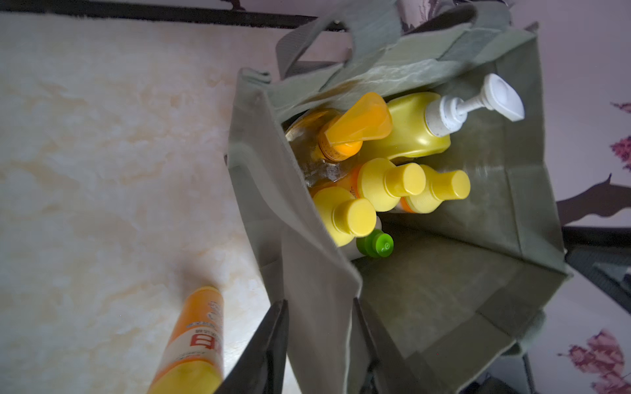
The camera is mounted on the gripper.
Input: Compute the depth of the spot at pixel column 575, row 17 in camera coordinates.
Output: I'd say 43.5 centimetres.
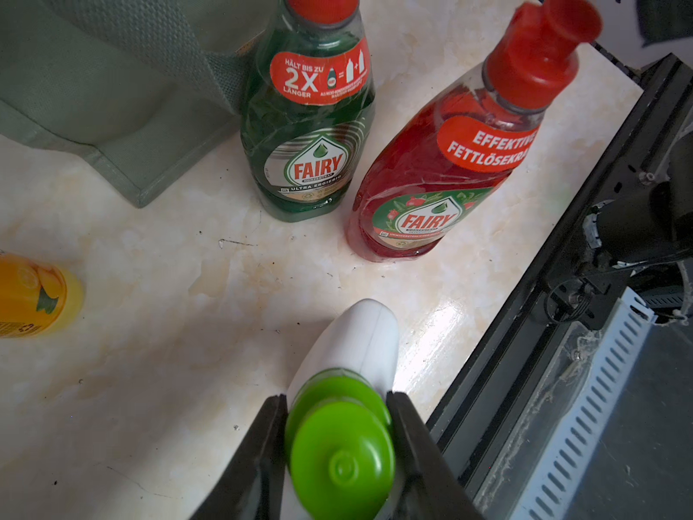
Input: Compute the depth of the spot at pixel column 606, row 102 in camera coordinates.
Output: I'd say 40.1 centimetres.
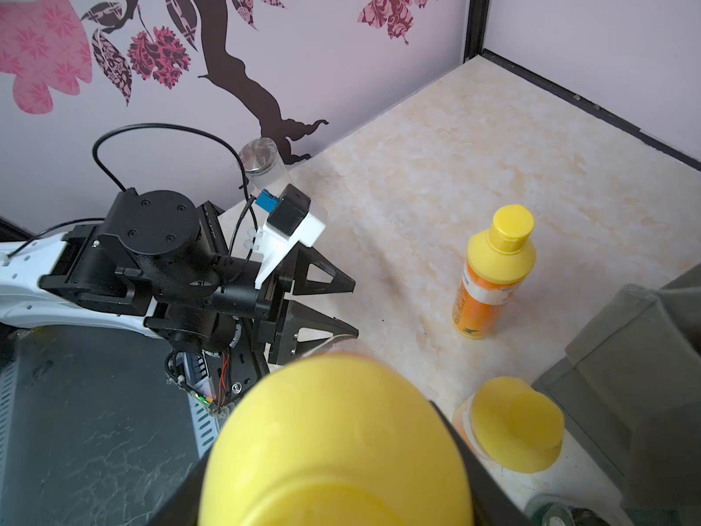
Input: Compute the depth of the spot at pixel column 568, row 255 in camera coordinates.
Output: I'd say 44.4 centimetres.
